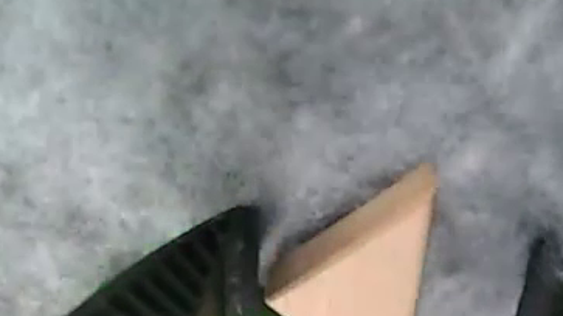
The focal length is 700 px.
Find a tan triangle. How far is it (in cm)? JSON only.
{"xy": [345, 287], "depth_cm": 10.8}
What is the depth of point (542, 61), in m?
0.095
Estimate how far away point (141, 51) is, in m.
0.096
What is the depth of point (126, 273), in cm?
10.1
